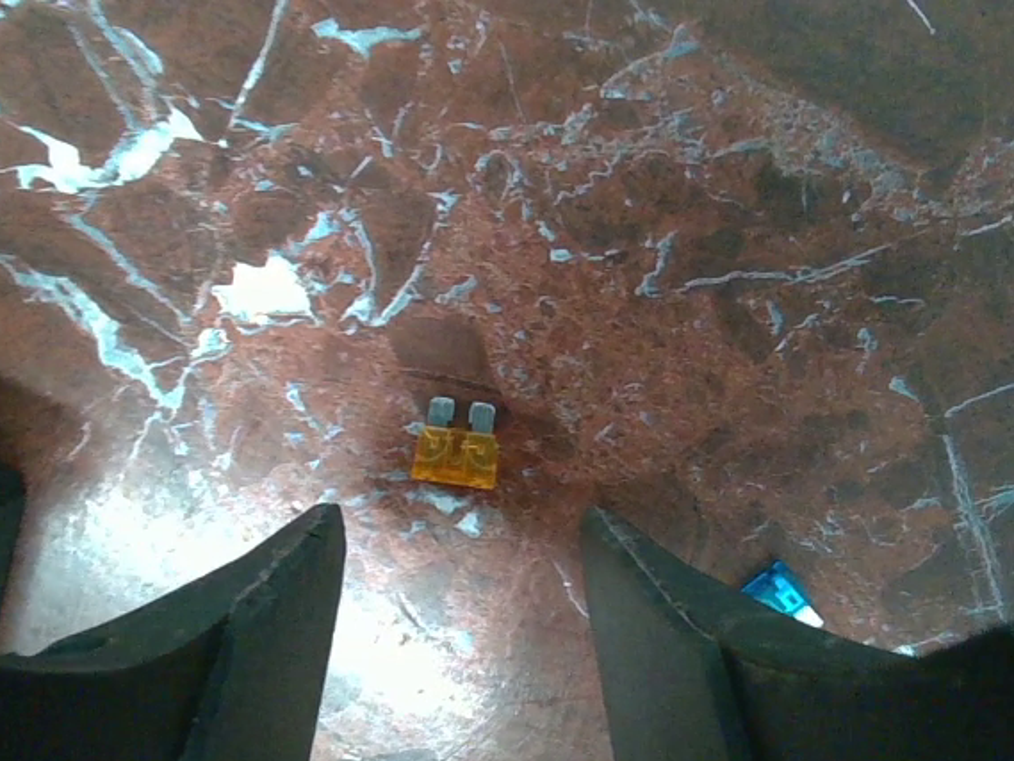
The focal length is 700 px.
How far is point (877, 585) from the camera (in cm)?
15.9
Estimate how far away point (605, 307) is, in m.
0.15
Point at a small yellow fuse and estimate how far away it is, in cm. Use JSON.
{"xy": [451, 455], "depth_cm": 15.8}
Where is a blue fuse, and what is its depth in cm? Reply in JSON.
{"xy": [776, 587], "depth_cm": 15.8}
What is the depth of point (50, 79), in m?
0.15
